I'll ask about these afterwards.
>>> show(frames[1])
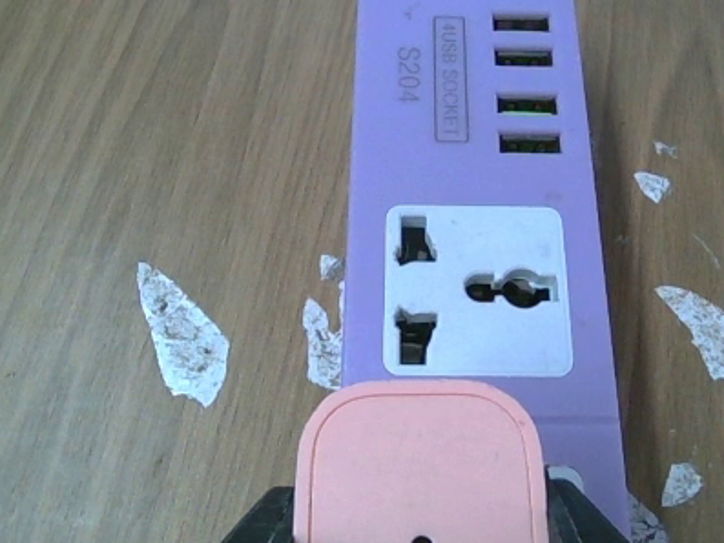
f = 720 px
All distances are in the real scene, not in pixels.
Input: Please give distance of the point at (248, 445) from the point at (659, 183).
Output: 12 cm.
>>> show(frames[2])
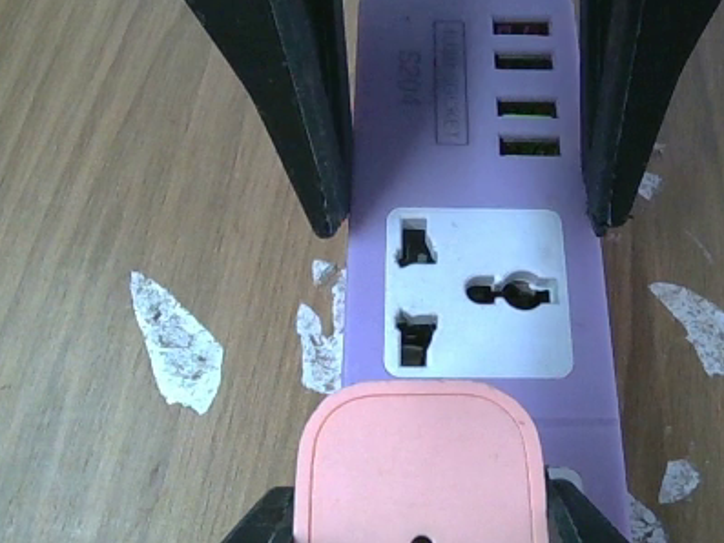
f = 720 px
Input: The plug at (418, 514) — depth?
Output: 8 cm.
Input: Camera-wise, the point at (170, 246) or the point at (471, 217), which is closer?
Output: The point at (471, 217).
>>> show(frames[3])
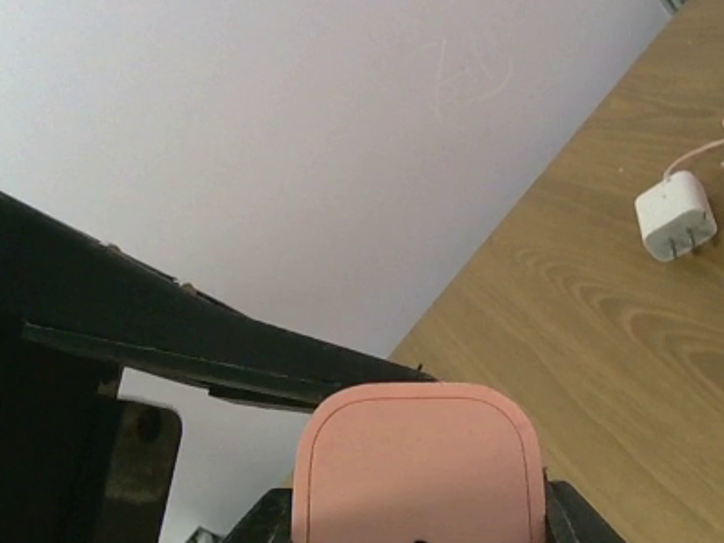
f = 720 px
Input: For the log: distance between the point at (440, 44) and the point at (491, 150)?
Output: 11 cm.
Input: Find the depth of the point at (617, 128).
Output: 59 cm.
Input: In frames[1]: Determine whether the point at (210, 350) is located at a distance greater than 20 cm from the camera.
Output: No.
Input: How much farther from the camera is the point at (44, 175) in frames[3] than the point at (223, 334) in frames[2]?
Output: 45 cm.
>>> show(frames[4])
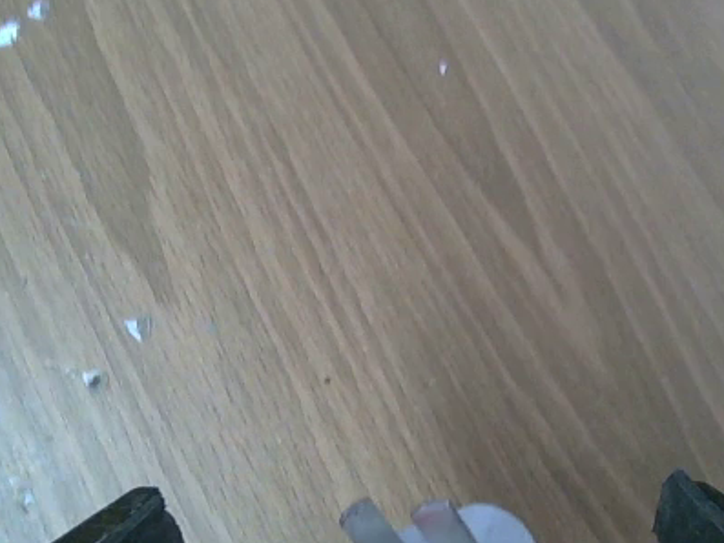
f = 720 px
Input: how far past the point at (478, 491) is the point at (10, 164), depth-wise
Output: 3 cm.
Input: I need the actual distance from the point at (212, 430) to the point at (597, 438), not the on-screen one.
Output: 8 cm.
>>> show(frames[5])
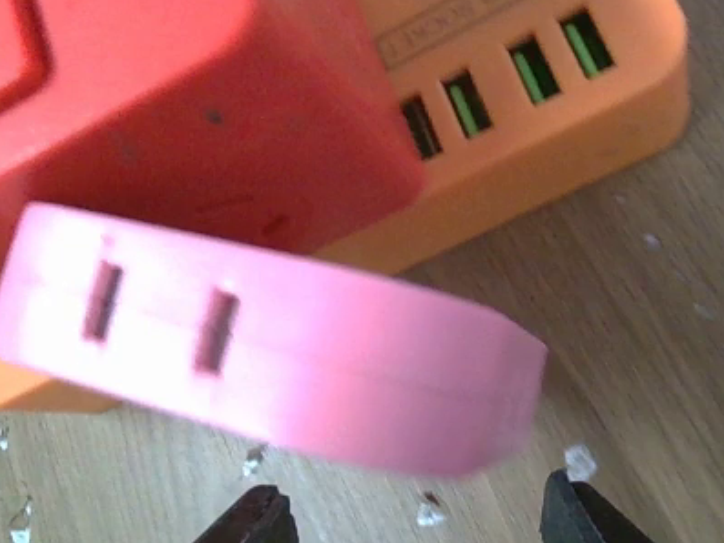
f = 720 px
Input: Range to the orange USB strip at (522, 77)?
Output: 12 cm.
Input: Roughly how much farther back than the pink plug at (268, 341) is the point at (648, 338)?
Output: 7 cm.
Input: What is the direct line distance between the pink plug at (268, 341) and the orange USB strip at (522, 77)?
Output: 8 cm.
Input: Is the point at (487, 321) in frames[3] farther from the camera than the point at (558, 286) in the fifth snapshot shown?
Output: Yes.
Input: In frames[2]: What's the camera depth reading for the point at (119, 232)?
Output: 17 cm.
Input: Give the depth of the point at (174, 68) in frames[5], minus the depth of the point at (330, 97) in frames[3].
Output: -57 cm.
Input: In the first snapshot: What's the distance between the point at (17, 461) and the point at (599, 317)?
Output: 12 cm.
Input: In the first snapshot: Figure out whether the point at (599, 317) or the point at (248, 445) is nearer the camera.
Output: The point at (599, 317).
